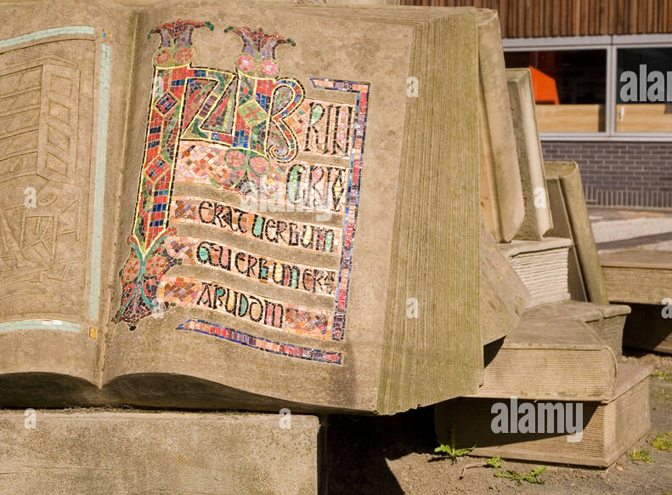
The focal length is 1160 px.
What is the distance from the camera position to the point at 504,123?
504cm

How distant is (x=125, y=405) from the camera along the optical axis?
323cm

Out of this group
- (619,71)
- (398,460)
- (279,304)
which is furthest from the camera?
(619,71)

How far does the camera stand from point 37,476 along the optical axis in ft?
10.4

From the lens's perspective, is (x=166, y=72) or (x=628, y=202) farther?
(x=628, y=202)

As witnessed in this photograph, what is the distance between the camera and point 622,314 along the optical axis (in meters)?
5.67

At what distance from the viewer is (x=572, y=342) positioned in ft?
14.3

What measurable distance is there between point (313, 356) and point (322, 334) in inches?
2.9

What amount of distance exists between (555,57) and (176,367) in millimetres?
14143

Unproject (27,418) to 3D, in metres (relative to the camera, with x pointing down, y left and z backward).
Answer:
(0.47, 0.85, -3.18)

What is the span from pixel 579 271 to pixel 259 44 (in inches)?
114

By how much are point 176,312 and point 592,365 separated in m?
1.80

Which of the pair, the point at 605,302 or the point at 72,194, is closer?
the point at 72,194

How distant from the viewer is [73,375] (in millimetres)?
3100

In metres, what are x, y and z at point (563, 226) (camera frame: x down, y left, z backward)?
(-0.11, -1.16, -5.98)

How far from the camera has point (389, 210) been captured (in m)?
3.43

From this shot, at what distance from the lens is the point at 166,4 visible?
3.74 metres

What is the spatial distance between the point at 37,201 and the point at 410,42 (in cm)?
127

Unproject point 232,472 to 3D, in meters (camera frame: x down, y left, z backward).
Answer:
(0.60, 0.28, -3.11)

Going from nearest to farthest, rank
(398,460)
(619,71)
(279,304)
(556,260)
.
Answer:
(279,304) → (398,460) → (556,260) → (619,71)

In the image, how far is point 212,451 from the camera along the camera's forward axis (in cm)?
312

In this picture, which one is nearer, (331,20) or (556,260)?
(331,20)

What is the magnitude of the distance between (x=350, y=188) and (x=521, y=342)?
120cm
